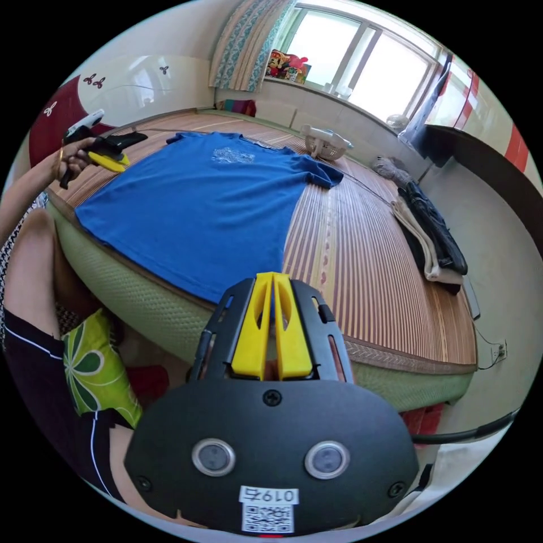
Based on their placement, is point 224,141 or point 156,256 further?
point 224,141

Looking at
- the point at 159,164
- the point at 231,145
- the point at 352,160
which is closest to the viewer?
the point at 159,164

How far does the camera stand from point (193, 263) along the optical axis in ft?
0.937

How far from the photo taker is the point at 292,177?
532 millimetres

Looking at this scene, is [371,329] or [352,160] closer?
[371,329]

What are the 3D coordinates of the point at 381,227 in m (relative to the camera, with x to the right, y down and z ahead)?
(0.461, -0.202, 0.582)

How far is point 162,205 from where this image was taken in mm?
336

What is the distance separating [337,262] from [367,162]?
7.373 ft

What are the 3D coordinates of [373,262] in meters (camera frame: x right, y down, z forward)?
(0.299, -0.037, 0.431)

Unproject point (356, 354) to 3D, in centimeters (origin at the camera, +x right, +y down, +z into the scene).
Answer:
(15.9, 15.7, 26.6)

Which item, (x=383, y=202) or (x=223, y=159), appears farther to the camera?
(x=383, y=202)

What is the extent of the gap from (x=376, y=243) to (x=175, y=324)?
2.064 ft

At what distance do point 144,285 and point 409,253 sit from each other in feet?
3.051

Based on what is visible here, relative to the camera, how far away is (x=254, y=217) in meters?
0.392

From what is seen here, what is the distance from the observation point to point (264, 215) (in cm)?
40.5

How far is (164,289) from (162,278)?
2.2cm

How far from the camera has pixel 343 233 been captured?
1.526 feet

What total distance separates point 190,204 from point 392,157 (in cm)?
258.5

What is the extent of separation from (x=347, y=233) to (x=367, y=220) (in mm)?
200

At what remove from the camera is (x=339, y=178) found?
68.7 cm

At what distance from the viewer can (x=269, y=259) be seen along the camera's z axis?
13.18 inches

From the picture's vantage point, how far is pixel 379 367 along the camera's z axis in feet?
0.874

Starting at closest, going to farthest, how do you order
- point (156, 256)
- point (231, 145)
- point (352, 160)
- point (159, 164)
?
point (156, 256) → point (159, 164) → point (231, 145) → point (352, 160)
